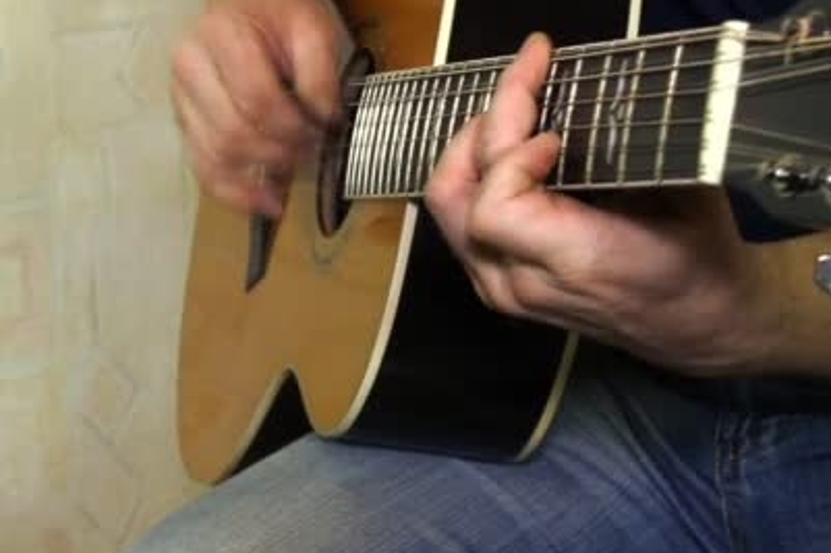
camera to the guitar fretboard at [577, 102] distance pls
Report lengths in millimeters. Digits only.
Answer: 762
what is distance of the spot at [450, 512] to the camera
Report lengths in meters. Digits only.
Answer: 0.910
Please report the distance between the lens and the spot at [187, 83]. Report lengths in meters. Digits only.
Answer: 0.991
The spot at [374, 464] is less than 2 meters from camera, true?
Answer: yes
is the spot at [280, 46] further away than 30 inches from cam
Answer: yes
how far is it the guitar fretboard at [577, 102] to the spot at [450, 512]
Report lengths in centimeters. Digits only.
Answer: 22.5
